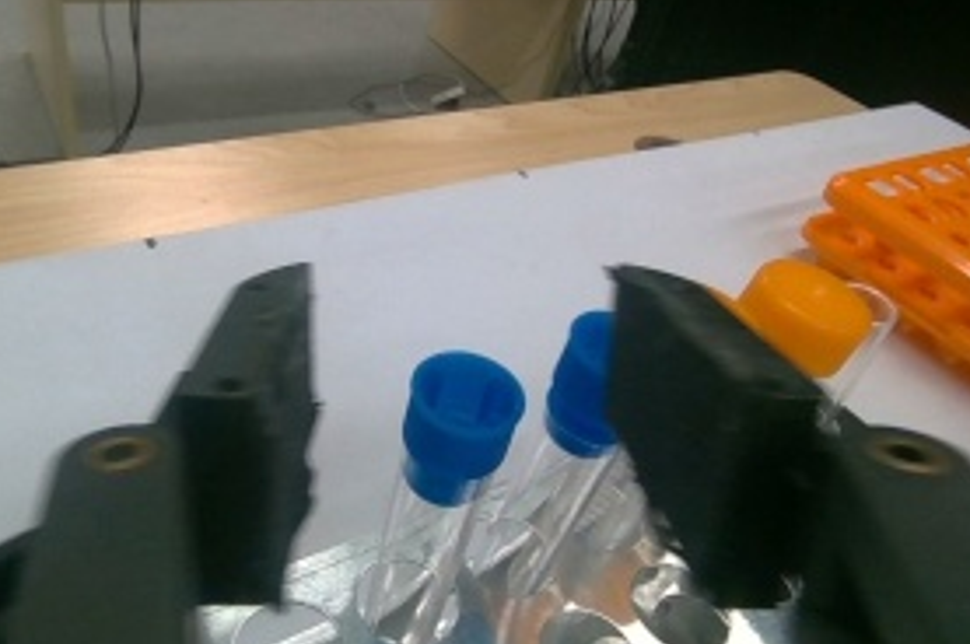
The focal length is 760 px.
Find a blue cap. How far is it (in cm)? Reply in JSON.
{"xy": [463, 411], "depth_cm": 11.2}
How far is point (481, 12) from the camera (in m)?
2.10
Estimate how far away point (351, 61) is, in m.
2.17
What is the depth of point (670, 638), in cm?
13.8
